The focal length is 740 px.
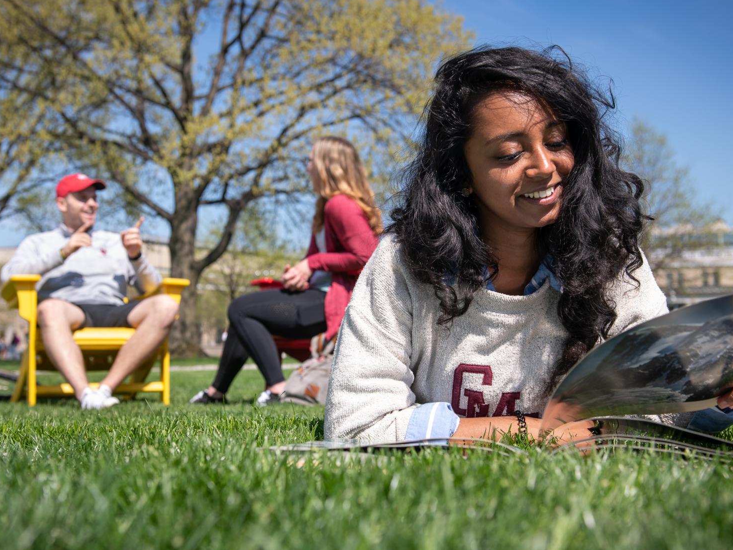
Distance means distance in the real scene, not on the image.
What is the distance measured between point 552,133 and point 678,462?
112 centimetres

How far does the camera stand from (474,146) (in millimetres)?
2478

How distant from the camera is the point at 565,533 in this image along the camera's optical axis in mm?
1146

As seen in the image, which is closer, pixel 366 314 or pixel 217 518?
pixel 217 518

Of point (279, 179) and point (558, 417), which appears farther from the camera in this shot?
point (279, 179)

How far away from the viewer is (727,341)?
191cm

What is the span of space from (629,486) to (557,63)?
155cm

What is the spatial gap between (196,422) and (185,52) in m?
17.2

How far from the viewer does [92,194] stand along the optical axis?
6181 millimetres

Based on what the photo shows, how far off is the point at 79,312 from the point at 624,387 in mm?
4880

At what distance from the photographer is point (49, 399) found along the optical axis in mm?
6928

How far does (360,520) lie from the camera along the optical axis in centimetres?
126

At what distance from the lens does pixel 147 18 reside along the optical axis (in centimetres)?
1828

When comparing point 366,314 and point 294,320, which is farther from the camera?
point 294,320

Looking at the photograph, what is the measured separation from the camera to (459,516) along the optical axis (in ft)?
4.11

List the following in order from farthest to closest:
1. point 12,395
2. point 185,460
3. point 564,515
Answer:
1. point 12,395
2. point 185,460
3. point 564,515

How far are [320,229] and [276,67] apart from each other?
13275 mm

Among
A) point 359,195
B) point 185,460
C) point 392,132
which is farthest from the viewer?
point 392,132

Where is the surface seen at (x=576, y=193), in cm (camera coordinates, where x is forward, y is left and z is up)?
(251, -71, 28)

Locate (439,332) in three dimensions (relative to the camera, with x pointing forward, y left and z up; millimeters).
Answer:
(2461, -243, -189)

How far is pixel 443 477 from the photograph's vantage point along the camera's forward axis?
156 centimetres

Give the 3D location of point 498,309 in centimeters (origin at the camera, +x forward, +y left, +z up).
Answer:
(245, -43, -11)

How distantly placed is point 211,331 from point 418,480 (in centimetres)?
7614
